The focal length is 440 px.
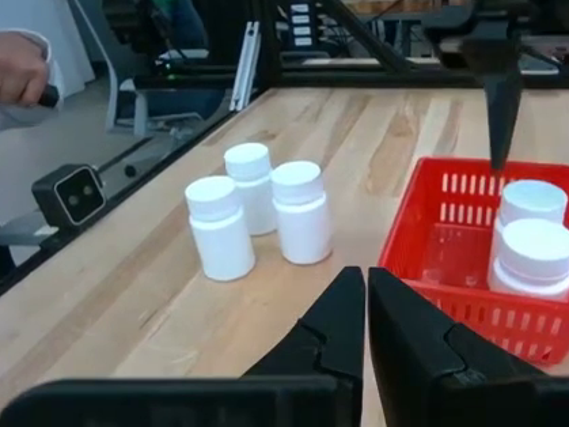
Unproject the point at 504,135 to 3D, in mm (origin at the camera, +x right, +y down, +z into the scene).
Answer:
(141, -50, 269)

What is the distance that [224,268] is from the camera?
1.086ft

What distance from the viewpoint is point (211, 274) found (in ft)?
1.11

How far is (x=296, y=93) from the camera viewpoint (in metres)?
0.72

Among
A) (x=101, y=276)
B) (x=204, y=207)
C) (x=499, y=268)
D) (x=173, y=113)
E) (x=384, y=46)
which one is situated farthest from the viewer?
(x=173, y=113)

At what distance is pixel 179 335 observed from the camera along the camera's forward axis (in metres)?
0.30

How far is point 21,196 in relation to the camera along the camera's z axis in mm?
2303

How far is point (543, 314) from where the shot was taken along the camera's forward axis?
203mm

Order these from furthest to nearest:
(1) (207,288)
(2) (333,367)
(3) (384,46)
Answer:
(3) (384,46)
(1) (207,288)
(2) (333,367)

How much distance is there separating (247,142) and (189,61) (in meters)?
0.37

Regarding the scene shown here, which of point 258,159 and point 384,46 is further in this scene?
point 384,46

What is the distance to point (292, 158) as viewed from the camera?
1.673 ft

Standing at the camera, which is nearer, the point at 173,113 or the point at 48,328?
the point at 48,328

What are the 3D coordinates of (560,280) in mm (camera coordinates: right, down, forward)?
(141, 35, 212)

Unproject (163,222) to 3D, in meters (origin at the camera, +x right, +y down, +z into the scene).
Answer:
(-0.111, 0.008, 0.425)

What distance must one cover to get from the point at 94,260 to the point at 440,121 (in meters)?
0.42

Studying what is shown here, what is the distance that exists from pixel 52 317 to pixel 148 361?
96 mm

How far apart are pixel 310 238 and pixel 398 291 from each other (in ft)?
0.79

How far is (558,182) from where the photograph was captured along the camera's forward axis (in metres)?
0.30

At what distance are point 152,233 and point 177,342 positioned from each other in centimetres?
14.3

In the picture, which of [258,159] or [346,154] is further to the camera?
[346,154]

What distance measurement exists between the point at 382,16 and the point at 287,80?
100.2 centimetres

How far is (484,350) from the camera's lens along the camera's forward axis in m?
0.06
